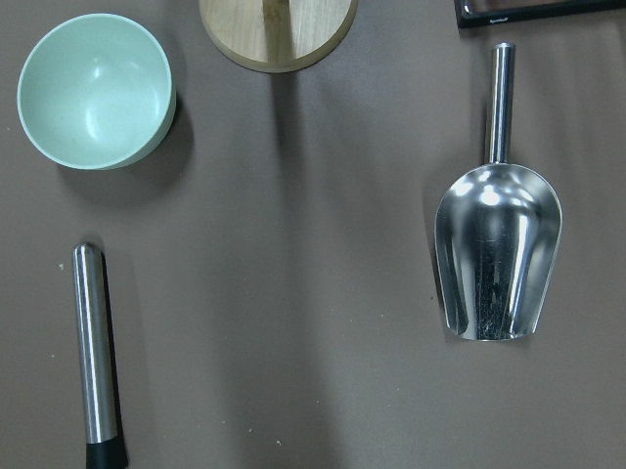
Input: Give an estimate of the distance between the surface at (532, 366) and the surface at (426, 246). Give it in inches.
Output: Close to 5.2 inches.
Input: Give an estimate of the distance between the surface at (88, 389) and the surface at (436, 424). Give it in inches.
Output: Close to 11.7 inches.
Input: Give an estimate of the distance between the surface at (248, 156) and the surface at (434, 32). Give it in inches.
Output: Close to 8.0 inches.
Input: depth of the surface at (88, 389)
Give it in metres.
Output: It's about 0.388 metres away.
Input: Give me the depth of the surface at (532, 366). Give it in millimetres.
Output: About 377 millimetres from the camera.
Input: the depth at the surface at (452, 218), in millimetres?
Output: Depth: 359 millimetres.
